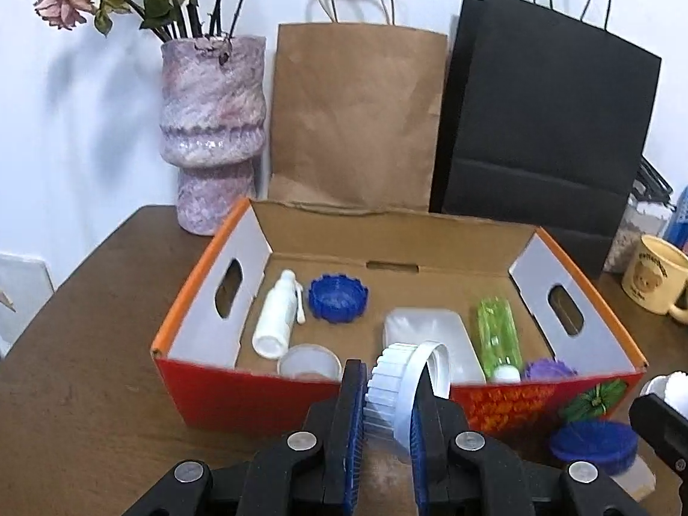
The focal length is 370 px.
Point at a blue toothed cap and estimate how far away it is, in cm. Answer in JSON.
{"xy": [335, 297], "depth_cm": 32.2}
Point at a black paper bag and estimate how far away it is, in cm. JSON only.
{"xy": [549, 99], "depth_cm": 34.9}
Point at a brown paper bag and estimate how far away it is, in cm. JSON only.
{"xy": [358, 91], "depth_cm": 38.5}
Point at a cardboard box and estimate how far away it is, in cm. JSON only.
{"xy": [412, 259], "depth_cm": 40.9}
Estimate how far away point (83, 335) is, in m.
0.250
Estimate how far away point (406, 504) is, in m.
0.191
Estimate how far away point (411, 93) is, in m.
0.387
